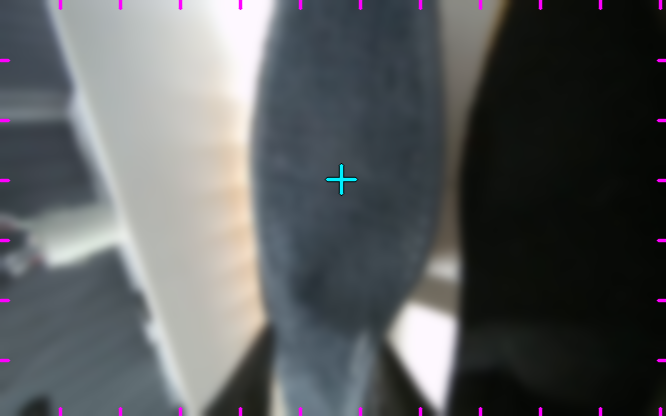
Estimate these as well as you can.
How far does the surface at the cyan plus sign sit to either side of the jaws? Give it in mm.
right 6 millimeters
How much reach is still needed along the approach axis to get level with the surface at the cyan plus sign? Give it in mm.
8 millimeters
